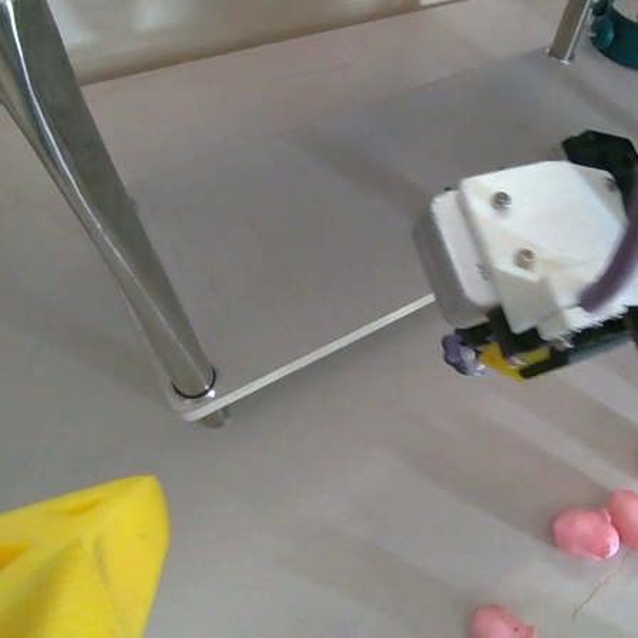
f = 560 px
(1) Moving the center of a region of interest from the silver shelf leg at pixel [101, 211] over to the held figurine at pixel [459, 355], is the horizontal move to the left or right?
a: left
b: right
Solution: b: right
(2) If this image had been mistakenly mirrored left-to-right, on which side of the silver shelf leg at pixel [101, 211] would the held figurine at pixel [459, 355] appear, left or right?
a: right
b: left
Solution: b: left
